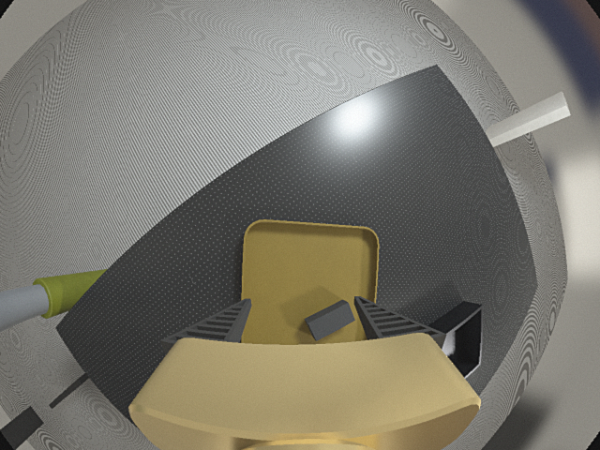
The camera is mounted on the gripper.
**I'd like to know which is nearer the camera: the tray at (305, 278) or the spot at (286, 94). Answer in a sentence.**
Checking the tray at (305, 278) against the spot at (286, 94), the one with less depth is the tray at (305, 278).

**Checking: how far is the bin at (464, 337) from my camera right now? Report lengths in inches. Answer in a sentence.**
The camera is separated from the bin at (464, 337) by 17.8 inches.

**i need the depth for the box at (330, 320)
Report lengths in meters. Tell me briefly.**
The box at (330, 320) is at a depth of 0.354 meters.

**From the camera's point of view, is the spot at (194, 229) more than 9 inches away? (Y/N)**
Y

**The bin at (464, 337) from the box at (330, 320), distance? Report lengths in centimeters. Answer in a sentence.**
The bin at (464, 337) and the box at (330, 320) are 44.0 centimeters apart.

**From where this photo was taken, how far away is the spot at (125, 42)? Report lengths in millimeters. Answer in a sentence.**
The estimated depth of the spot at (125, 42) from the camera is 1016 millimeters.

